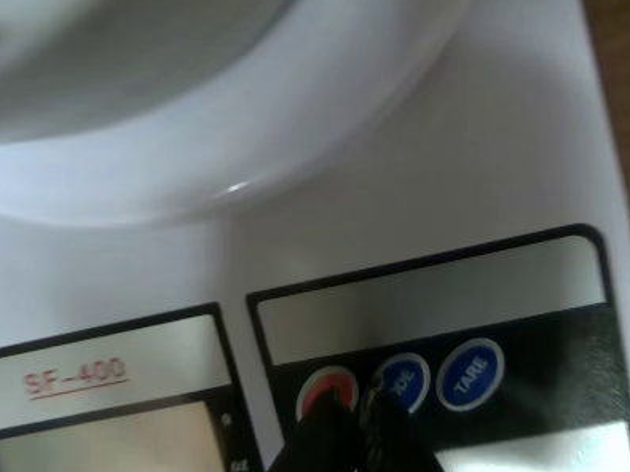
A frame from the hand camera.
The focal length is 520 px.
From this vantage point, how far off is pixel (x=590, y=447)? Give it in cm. Depth: 9 centimeters.
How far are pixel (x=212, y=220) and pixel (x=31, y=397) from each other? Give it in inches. I get 2 inches.
